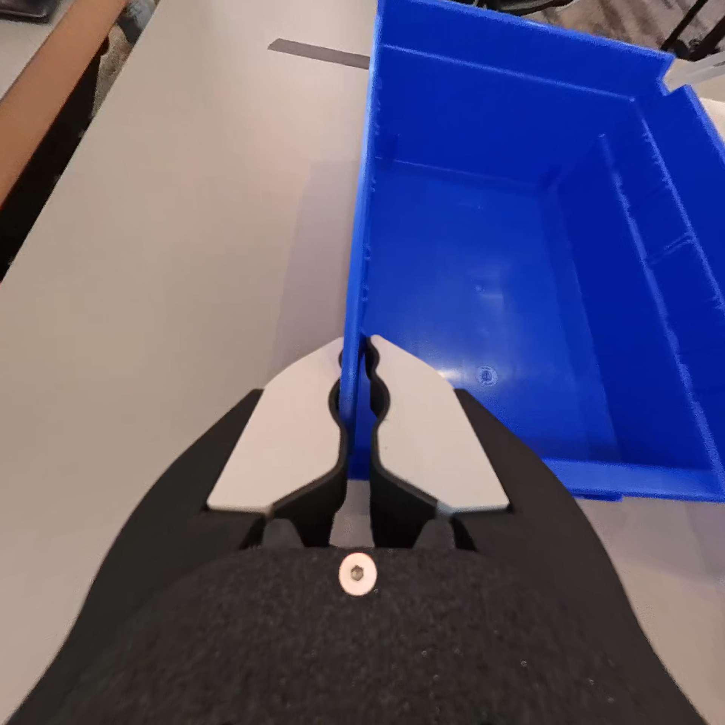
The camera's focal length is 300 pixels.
I'm checking: point <231, 385> further than 50cm from the camera? Return a boolean.
=> False
What's the length of the vector from point <394, 238> to point <688, 38>? Tell me briefly.
=> Roughly 374.6cm in a straight line.
Point <394, 238> is how far from the camera? Tell me briefly.
=> Roughly 25.2cm from the viewpoint.
For this image, is the camera closer to point <688, 38> or not, when compared with point <239, 71>? Return a boolean.
=> False
Measure how much further back point <673, 6> is relative to point <219, 125>. Tell me briefly.
=> Point <673, 6> sits 208.6cm further back.
